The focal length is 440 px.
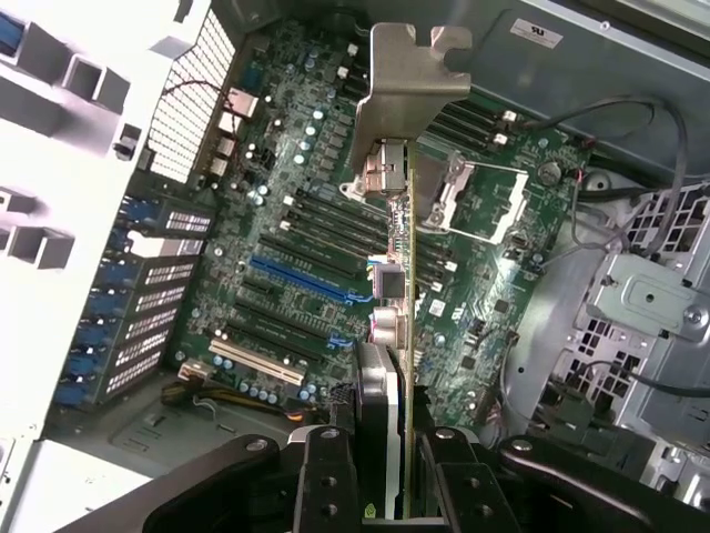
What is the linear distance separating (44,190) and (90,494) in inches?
11.14

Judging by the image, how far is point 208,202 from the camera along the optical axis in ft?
1.245

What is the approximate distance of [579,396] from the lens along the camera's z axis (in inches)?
12.76

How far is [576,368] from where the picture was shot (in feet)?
1.282

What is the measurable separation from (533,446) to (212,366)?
336mm

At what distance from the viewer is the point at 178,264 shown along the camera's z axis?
1.109 ft

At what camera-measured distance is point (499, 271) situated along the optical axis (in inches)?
15.27

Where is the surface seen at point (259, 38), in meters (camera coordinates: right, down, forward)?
(-0.075, -0.186, 0.345)

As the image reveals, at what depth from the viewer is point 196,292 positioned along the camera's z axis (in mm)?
388

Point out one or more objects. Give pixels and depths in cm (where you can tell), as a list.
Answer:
- green motherboard (300, 223): 38.1 cm
- bracket (414, 93)
- gpu (407, 323)

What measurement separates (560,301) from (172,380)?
35.7 cm

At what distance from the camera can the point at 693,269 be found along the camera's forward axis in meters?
0.314

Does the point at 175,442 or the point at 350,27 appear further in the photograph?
the point at 350,27

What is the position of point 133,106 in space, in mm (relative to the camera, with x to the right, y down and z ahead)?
(-118, -89, 232)

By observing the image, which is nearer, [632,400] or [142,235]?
[142,235]

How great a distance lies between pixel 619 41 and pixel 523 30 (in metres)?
0.061

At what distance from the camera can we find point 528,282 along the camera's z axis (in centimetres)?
38.9

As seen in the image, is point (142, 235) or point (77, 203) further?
point (77, 203)
